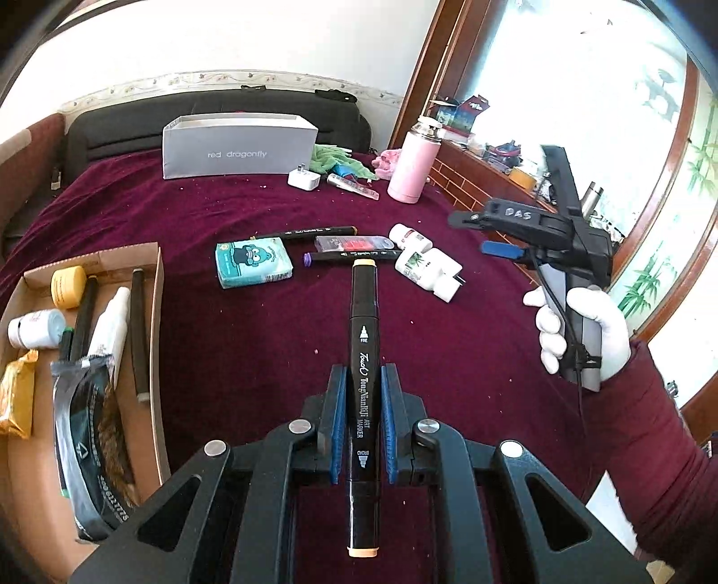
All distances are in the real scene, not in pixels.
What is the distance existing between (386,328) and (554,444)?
22.2 cm

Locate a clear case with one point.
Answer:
(354,243)

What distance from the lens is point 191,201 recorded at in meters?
0.33

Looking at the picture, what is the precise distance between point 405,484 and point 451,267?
0.31 meters

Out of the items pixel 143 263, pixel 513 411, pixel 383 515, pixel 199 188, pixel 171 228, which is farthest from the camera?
pixel 199 188

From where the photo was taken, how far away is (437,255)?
1.140 feet

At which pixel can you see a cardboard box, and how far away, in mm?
(155, 315), 164 mm

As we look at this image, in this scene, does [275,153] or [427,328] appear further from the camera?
[275,153]

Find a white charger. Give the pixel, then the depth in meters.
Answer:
(442,265), 0.334 meters

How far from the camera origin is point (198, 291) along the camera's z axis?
22.8 centimetres

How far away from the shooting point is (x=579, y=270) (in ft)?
0.54

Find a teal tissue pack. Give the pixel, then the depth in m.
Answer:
(253, 263), 0.250 m

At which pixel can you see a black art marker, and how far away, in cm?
(365,332), 12.0 cm

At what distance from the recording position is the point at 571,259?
167 millimetres

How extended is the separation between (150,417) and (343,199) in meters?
0.42

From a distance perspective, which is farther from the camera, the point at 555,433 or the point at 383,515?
the point at 555,433

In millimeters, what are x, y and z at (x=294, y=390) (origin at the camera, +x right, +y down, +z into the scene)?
(-48, 64, 193)

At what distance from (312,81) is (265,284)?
1.61 m

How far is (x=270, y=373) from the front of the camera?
0.20 meters

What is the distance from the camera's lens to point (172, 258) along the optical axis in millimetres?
245

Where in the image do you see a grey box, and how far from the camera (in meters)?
(240,153), 0.390 meters

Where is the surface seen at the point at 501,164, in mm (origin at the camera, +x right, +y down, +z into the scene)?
(566, -557, 896)

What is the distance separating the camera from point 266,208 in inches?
14.19
